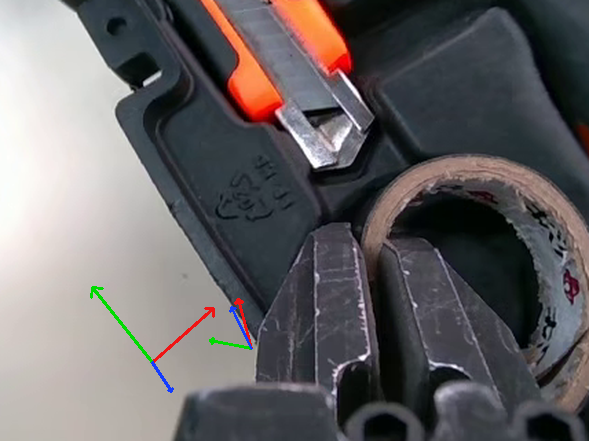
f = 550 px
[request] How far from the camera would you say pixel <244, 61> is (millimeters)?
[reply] 127 mm
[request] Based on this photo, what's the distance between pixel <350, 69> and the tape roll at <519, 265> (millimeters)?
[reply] 62 mm
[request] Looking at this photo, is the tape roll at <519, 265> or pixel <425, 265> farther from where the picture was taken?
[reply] the tape roll at <519, 265>
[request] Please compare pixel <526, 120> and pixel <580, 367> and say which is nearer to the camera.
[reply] pixel <580, 367>
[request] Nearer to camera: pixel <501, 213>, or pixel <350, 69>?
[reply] pixel <501, 213>
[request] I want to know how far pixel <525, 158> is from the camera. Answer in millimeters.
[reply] 111 mm
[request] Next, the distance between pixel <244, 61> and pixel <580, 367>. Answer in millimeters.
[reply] 94 mm
